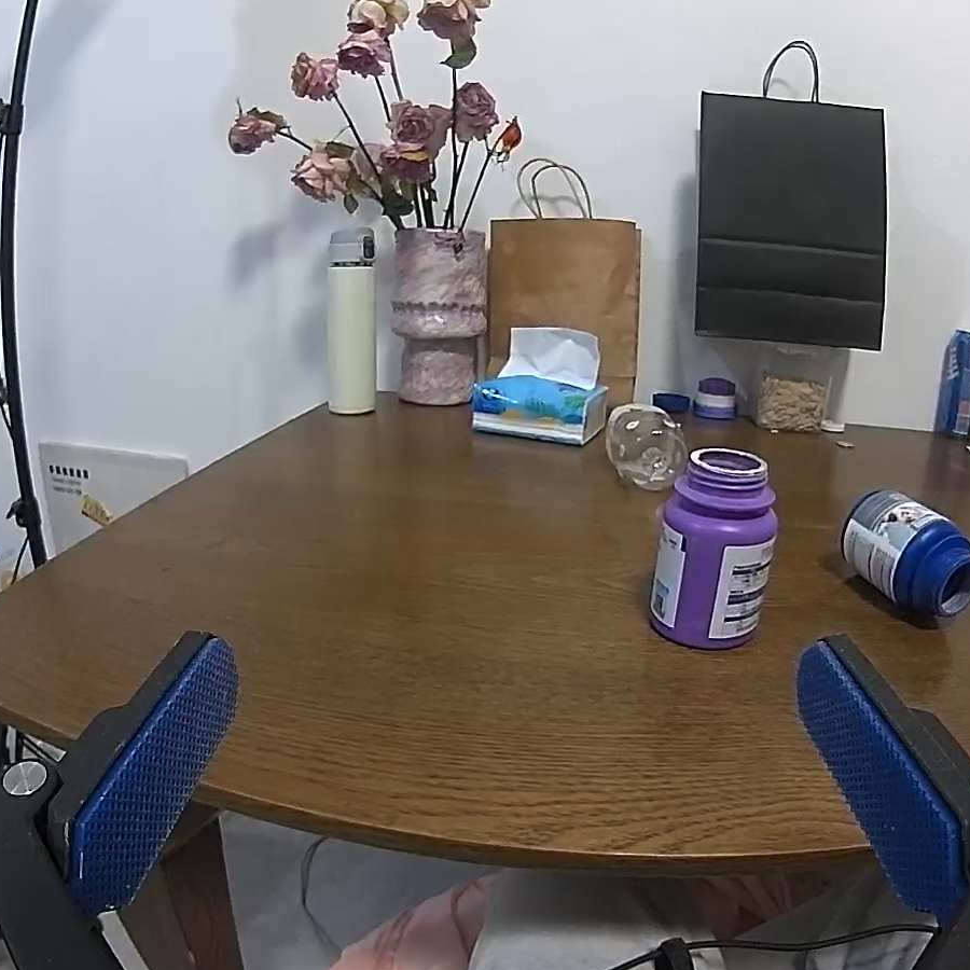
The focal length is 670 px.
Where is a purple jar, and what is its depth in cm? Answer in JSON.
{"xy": [720, 524], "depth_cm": 32.0}
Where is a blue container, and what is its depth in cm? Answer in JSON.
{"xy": [899, 543], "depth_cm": 36.5}
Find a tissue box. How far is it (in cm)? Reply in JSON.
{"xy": [528, 407], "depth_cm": 73.1}
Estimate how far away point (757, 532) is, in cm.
31.8
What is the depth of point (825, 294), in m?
0.762
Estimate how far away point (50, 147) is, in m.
0.978
